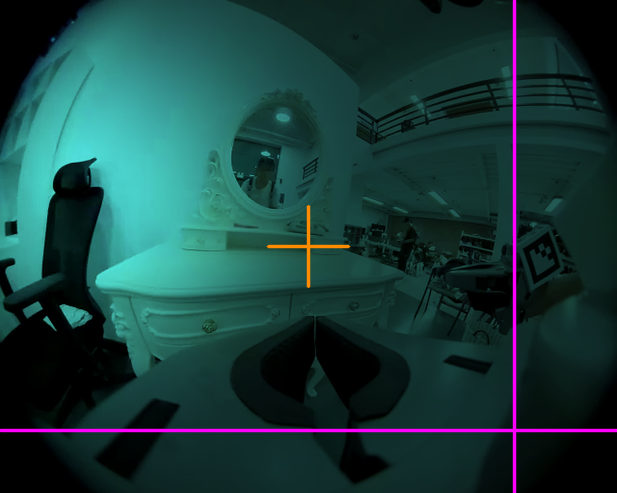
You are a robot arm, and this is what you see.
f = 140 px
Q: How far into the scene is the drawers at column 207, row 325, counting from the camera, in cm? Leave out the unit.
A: 25.7
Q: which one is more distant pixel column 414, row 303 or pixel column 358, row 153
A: pixel column 358, row 153
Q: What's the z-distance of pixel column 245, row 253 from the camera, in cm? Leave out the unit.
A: 51.6
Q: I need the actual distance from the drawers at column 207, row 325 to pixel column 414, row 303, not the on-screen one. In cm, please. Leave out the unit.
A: 246.5
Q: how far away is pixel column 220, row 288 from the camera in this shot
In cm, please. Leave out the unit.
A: 26.1
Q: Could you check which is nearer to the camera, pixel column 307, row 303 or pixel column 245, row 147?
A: pixel column 307, row 303
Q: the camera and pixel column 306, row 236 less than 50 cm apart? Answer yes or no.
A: no
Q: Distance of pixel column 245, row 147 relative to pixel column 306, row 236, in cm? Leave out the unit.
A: 50.5
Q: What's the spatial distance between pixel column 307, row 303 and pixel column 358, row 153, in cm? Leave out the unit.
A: 324.6
